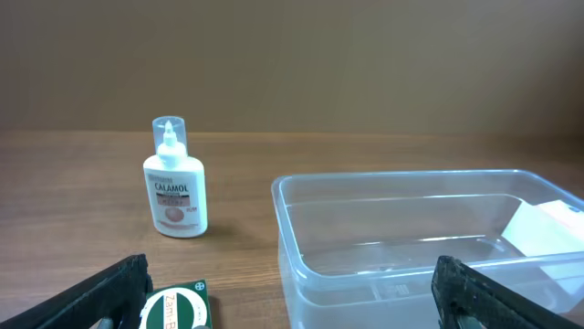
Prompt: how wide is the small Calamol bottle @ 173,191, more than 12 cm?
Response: No

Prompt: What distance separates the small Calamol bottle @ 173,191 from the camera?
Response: ~30.6 cm

